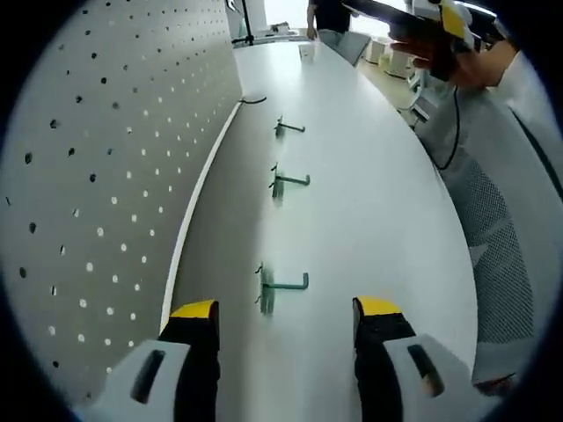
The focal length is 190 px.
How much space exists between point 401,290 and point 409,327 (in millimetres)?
96

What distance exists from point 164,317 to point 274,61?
0.904 meters

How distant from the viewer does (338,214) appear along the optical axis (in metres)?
0.190

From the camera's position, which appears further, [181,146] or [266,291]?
[181,146]

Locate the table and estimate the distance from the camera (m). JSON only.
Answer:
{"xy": [369, 202], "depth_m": 0.195}

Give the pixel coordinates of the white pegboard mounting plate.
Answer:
[106, 202]

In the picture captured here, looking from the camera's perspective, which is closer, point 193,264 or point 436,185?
point 193,264

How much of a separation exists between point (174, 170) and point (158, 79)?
0.101 metres

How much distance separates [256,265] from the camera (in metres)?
0.168

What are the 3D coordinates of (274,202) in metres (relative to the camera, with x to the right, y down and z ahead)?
(-0.010, -0.013, 0.204)

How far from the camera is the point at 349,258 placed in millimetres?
165

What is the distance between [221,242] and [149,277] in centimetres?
8.4

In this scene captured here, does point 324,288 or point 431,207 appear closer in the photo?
point 324,288

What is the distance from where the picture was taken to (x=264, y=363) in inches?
4.73

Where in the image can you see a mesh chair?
[498, 255]

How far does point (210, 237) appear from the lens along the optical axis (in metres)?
0.187

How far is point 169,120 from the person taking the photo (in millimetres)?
146

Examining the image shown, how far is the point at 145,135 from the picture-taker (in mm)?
118

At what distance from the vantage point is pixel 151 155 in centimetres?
13.0

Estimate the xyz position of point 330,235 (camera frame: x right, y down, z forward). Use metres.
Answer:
(0.045, 0.020, 0.179)
